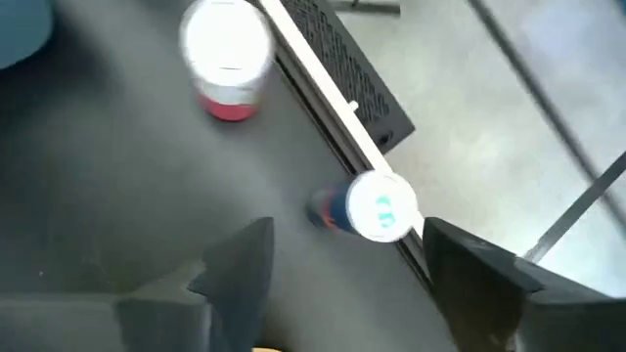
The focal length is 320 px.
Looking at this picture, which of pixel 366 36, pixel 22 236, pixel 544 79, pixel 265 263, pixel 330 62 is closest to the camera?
pixel 265 263

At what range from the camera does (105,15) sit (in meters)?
0.322

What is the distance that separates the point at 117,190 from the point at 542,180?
5.453 ft

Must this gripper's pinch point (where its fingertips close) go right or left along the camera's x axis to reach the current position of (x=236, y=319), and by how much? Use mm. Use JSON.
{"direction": "left", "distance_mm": 29}

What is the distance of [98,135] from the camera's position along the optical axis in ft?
1.016

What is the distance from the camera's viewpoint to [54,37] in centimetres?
30.9

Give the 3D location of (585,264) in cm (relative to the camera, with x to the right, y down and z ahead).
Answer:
(123.1, 40.2, 144.4)

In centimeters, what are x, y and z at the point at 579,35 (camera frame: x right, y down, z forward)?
(134.8, -72.7, 161.8)

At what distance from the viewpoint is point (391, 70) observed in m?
1.311

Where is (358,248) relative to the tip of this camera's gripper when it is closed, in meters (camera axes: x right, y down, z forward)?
(0.036, 0.063, 0.253)

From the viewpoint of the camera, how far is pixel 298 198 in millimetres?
352

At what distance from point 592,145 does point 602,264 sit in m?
0.571

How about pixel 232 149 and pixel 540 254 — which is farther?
pixel 540 254

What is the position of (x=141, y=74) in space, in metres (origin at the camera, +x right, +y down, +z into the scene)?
(-0.182, -0.106, 0.325)

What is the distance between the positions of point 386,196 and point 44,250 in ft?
1.021

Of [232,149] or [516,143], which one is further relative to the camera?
[516,143]

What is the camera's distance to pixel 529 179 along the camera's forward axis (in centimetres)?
141.9

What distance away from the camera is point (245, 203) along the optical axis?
1.108 ft

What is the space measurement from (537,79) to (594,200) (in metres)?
0.640

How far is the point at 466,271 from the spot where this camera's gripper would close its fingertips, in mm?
40

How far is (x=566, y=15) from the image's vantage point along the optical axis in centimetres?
160.6

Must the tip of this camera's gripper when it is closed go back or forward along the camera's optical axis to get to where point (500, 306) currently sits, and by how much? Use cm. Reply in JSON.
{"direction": "back", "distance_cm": 4.2}

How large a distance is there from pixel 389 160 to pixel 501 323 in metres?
1.220

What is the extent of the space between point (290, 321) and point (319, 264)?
0.066 m

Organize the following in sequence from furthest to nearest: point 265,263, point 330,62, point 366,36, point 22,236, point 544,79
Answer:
point 544,79 → point 366,36 → point 330,62 → point 22,236 → point 265,263

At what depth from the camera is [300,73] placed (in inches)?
14.23

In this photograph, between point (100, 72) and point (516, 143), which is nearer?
point (100, 72)
